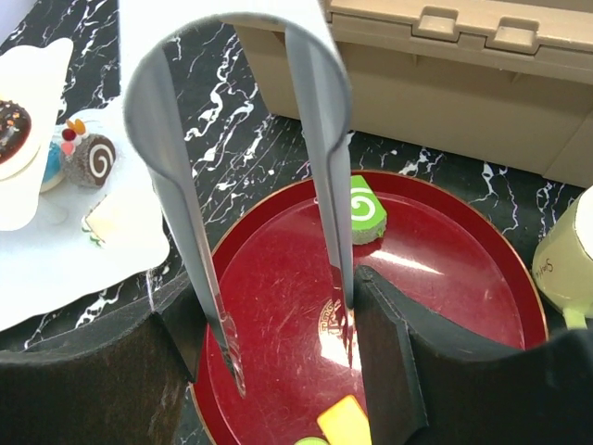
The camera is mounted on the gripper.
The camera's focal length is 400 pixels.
The scene depth at the surface at 432,139 is 40.3cm.
The camera's distance to the surface at 538,322 is greater than its distance to the surface at 584,229 by 6.3cm.
Seen from the camera, the surface at 324,330 lies at a depth of 36.2cm.
The estimated depth of the surface at 359,213 from the camera is 37.0cm.
In the real scene, the surface at 324,330 and the surface at 432,139 are separated by 21.6cm, point to point.
